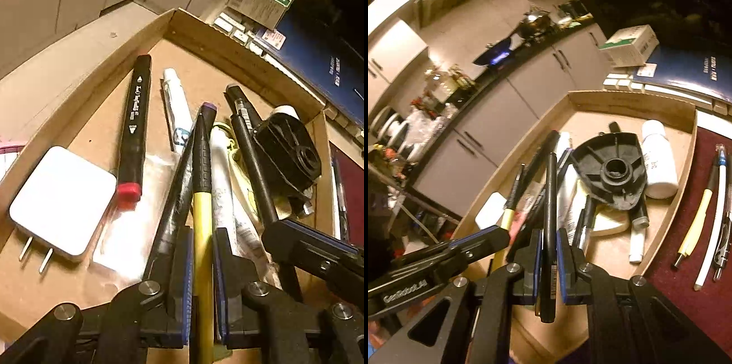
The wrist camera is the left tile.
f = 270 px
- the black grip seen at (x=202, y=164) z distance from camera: 0.15 metres
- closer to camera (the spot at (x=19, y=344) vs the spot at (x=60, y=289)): the spot at (x=19, y=344)
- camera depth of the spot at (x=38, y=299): 0.12 metres
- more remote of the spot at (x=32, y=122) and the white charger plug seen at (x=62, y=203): the spot at (x=32, y=122)
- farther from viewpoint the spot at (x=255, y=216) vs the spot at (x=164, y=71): the spot at (x=164, y=71)
